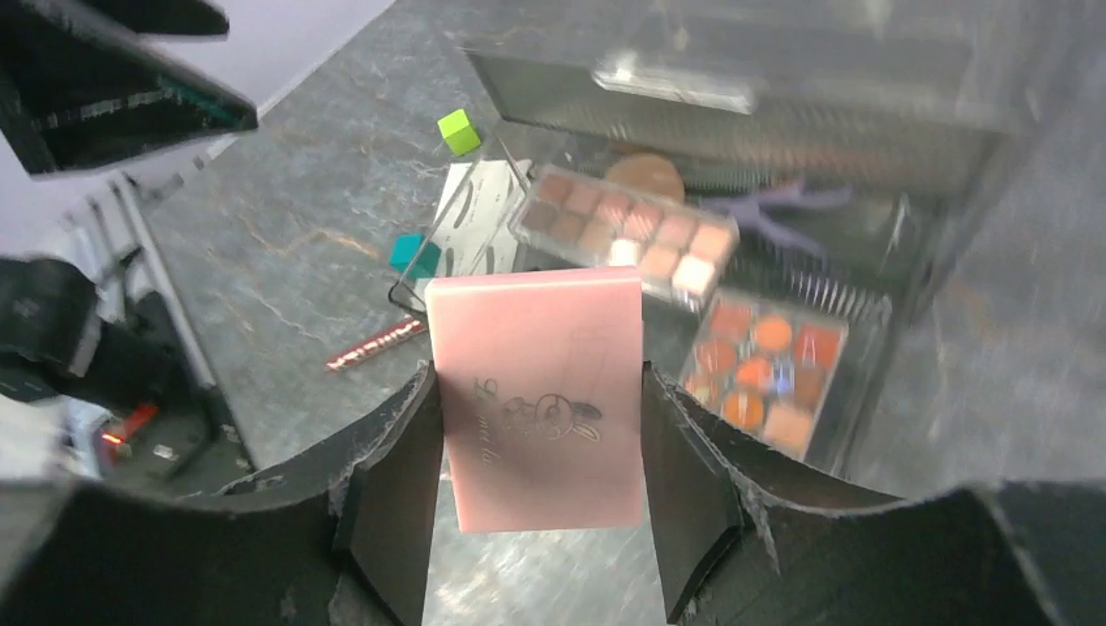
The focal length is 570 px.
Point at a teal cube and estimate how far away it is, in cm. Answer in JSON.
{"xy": [404, 257], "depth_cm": 42.2}
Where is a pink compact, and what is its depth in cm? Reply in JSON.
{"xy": [535, 331], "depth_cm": 13.8}
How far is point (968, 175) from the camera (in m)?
0.205
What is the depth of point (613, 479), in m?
0.151
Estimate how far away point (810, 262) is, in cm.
32.9
